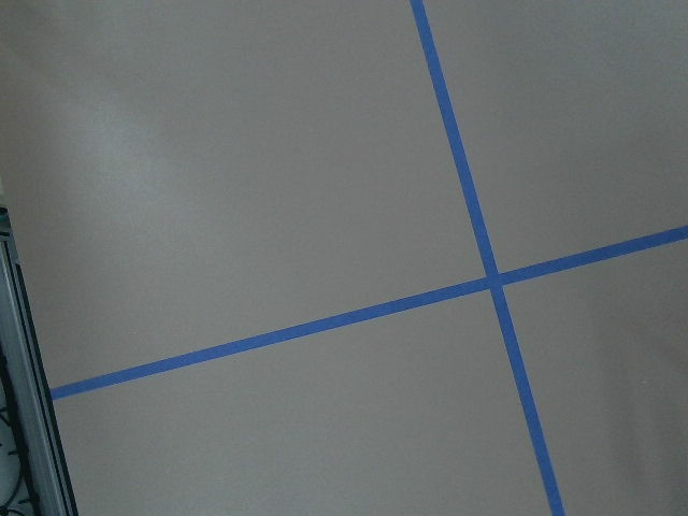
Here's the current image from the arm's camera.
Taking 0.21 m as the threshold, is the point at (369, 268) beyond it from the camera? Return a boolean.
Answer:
True
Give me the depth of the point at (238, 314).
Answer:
Roughly 42.5 cm
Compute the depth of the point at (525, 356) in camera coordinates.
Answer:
Roughly 40.2 cm
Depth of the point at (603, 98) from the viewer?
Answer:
Roughly 40.2 cm
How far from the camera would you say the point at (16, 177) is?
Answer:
Roughly 44.9 cm
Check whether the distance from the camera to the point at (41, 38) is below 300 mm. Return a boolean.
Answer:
False
